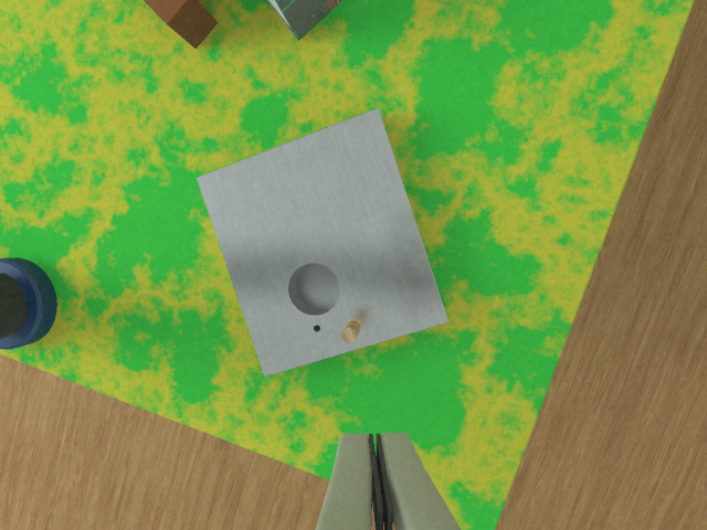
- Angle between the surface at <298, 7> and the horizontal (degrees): 90
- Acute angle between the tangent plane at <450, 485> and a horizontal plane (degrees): 0
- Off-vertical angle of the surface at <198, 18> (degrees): 0
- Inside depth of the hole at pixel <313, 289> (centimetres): 2.6
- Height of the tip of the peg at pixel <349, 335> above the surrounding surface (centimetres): 4.4
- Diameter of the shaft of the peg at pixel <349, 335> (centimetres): 1.1
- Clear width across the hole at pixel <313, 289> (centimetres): 4.5
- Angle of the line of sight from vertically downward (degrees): 9
